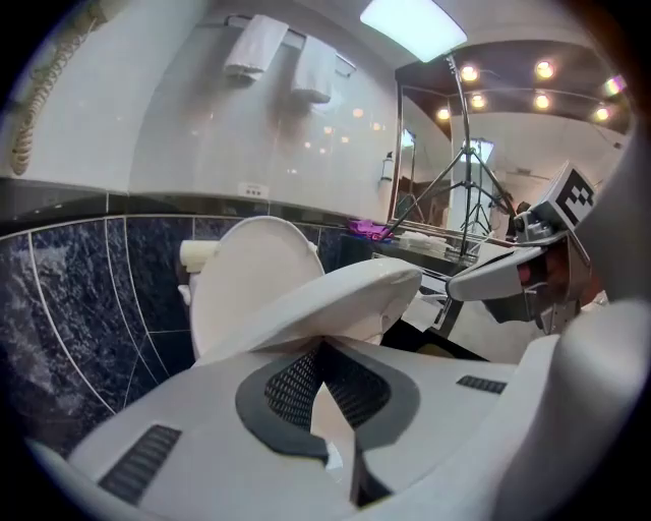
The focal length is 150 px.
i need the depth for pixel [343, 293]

It's 8.6 cm away.

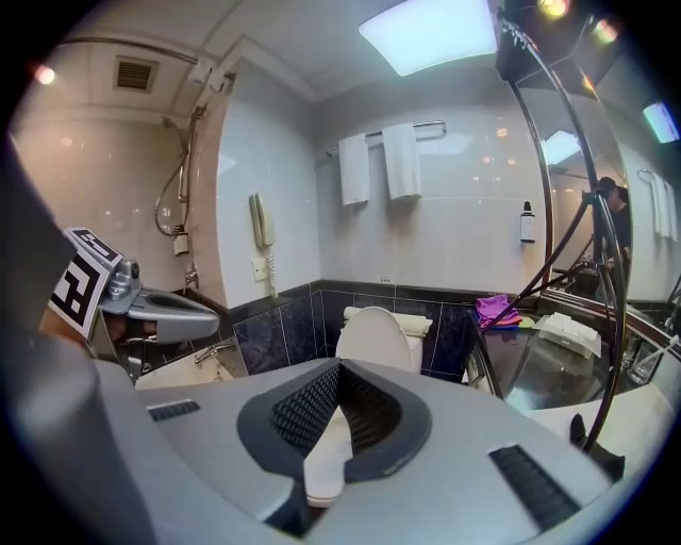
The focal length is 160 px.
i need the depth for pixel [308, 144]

It's 78.4 cm away.

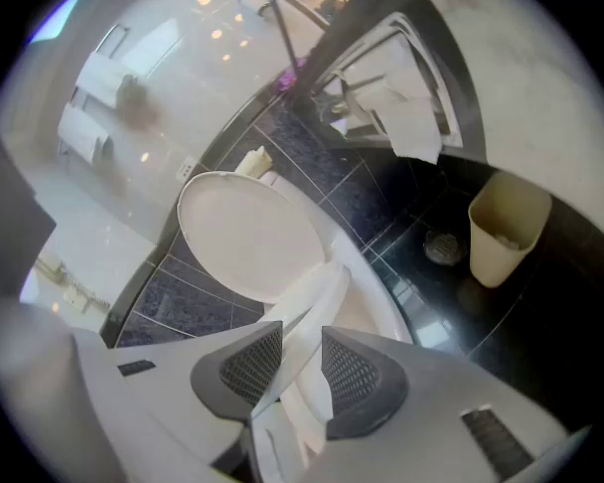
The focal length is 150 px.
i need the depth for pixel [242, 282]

It's 46.9 cm away.

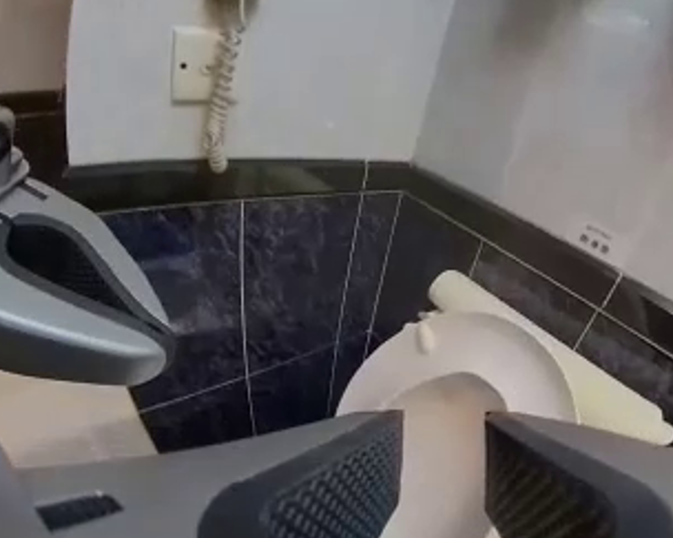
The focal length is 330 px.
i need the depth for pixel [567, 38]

It's 34.1 cm away.

